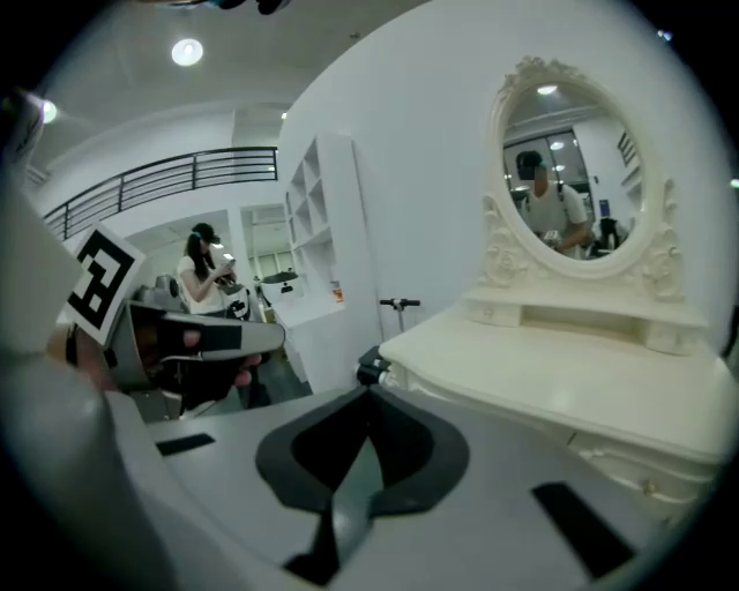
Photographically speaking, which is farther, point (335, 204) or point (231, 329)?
point (335, 204)

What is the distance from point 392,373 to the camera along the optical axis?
1.637ft

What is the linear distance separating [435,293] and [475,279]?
205 mm

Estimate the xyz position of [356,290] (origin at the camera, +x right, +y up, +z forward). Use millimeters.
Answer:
(-83, 48, 1076)

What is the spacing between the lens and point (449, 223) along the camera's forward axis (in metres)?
0.64

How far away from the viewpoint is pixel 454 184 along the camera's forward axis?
566 mm

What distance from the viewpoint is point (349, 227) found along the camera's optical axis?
3.315 ft

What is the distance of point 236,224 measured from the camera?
231.6 centimetres

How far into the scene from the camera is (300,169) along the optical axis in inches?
46.47

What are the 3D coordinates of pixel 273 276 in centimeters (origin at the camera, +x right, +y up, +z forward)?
(-136.2, 30.6, 226.6)

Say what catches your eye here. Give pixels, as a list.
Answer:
- table (577,375)

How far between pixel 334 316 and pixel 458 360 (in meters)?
0.77

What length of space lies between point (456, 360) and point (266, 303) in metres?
2.47

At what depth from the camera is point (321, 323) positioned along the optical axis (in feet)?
3.17

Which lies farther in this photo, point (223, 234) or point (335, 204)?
point (223, 234)

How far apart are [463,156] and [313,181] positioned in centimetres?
101.2

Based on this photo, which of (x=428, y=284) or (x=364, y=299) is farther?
(x=364, y=299)

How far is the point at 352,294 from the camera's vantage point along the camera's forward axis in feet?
3.50
